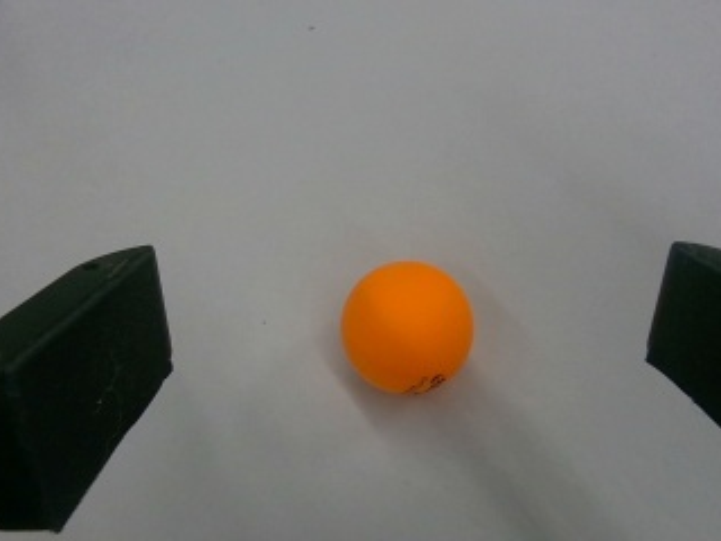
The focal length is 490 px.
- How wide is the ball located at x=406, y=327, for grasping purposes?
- 3.8 cm
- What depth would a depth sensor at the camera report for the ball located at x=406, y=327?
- 13.4 cm
